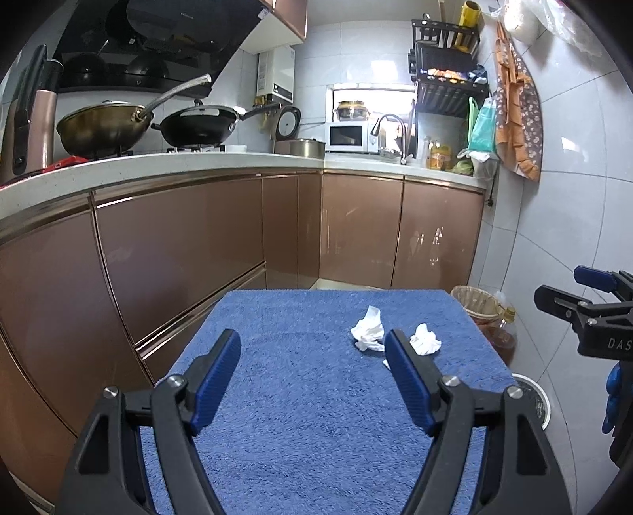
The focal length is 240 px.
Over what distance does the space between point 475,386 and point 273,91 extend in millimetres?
1818

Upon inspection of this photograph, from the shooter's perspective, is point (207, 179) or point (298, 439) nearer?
point (298, 439)

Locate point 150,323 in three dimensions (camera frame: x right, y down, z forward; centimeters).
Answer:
(-36.5, 12.6, 44.7)

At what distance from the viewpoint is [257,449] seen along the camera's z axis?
0.23m

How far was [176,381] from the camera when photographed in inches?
2.73

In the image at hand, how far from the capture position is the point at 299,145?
1.32 m

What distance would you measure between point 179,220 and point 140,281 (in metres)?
0.17

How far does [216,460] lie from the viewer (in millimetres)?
200

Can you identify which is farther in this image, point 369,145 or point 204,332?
point 369,145

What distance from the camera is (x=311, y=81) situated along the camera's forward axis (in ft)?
5.12

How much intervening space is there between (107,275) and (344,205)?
1.18m

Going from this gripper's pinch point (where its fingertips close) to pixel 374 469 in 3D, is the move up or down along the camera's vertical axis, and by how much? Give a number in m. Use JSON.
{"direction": "down", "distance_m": 0.195}

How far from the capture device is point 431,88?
0.94m

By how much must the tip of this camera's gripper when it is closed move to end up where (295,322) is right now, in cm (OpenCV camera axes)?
(-3.6, 7.4, 34.7)

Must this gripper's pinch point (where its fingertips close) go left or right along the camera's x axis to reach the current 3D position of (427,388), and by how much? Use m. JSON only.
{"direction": "right", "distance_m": 0.039}

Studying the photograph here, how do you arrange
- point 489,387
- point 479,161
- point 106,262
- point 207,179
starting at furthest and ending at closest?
point 479,161
point 207,179
point 106,262
point 489,387

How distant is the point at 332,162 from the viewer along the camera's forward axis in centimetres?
124.4

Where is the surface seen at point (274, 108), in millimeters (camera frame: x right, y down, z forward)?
(-146, -601, 775)

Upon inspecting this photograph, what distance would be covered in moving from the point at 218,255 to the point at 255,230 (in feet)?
0.63

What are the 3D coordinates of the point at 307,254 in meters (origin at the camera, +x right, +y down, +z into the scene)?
(-0.030, -0.066, 1.292)

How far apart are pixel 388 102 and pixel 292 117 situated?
758 mm

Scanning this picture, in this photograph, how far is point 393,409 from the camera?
0.28 m

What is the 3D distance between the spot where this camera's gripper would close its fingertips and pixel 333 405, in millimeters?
228

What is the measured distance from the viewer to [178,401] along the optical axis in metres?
0.06

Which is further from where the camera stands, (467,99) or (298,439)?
(467,99)

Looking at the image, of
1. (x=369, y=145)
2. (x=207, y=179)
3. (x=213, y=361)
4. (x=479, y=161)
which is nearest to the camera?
(x=213, y=361)

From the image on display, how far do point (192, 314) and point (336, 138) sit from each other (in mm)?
1633
